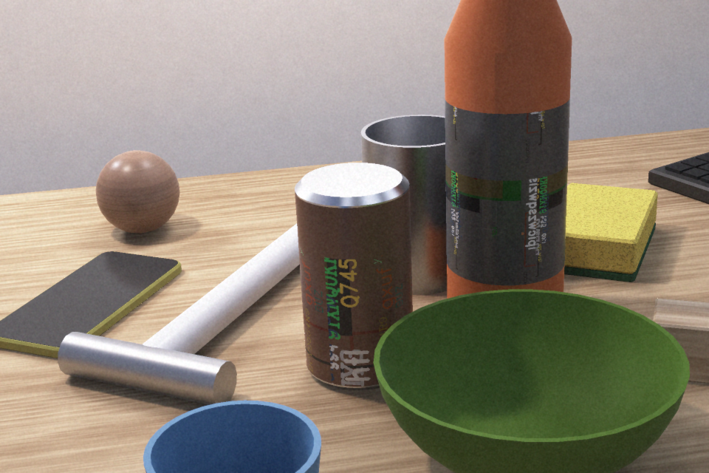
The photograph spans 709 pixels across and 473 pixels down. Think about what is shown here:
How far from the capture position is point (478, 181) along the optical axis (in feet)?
2.163

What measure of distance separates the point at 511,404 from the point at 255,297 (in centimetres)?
21.1

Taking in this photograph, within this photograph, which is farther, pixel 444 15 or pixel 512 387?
pixel 444 15

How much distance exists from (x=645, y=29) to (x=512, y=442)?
0.808m

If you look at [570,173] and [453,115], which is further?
[570,173]

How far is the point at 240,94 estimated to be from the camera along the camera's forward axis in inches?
45.07

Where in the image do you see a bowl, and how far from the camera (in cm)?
[531,381], 62.5 cm

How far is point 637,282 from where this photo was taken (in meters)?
0.768

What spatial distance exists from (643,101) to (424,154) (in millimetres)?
579

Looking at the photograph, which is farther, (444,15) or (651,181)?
(444,15)

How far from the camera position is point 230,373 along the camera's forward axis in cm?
64.0

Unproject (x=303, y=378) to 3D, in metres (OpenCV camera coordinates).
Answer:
(-0.031, 0.086, 0.664)

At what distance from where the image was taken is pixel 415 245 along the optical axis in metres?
0.751

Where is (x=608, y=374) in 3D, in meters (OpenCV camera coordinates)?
(0.141, 0.076, 0.608)

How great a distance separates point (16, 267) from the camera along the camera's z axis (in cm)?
84.0

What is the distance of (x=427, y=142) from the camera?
31.39 inches

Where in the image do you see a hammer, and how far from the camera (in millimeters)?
[183, 337], 674 millimeters

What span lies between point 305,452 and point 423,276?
1.012 feet

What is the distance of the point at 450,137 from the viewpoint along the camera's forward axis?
26.35 inches
